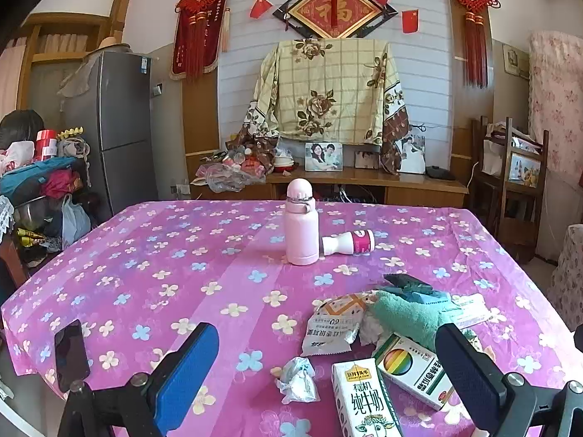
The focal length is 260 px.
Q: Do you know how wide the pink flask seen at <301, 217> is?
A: about 65mm
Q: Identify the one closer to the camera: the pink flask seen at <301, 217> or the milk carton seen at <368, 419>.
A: the milk carton
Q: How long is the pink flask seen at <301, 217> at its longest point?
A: about 170mm
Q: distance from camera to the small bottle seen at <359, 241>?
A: about 528mm
